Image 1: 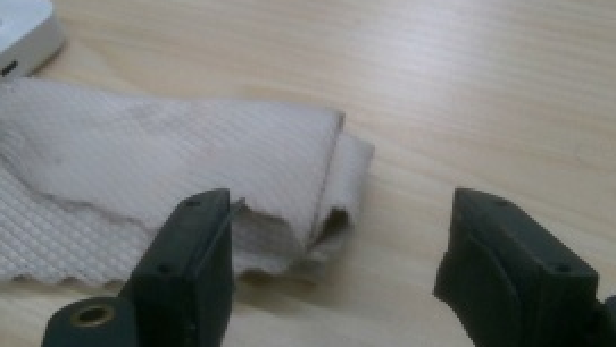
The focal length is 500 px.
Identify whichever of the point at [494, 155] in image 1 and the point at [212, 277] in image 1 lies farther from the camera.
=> the point at [494, 155] in image 1
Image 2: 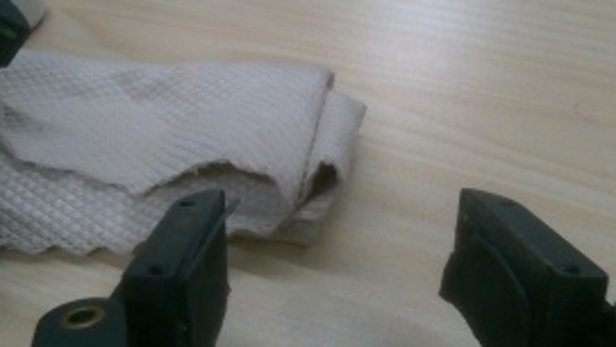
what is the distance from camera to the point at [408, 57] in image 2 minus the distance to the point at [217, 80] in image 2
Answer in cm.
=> about 3.5 cm
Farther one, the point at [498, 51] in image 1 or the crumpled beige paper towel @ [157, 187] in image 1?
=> the point at [498, 51] in image 1
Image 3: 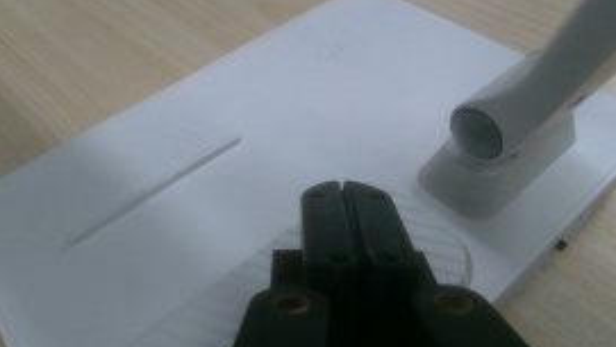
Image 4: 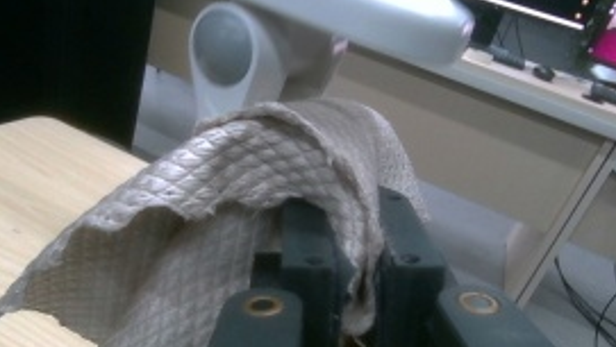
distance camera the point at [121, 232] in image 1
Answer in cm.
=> about 15.3 cm
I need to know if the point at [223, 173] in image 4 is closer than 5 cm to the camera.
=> no
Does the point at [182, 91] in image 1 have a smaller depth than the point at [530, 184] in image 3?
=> no
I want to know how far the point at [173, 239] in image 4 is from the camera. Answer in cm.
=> about 10.6 cm
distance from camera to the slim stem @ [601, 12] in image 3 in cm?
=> about 7.9 cm
